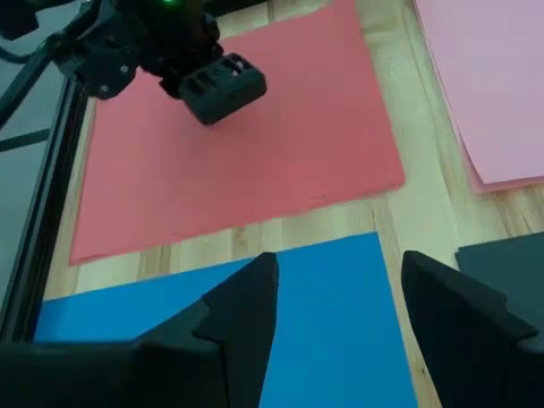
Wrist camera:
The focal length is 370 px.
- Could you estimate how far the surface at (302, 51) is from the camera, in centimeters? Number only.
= 37.7
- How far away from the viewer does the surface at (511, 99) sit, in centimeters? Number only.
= 27.6
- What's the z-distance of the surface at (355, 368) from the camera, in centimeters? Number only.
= 23.8
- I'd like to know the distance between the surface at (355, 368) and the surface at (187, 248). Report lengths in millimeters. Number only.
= 169
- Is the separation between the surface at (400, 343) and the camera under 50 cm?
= Yes
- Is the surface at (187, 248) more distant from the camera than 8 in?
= Yes
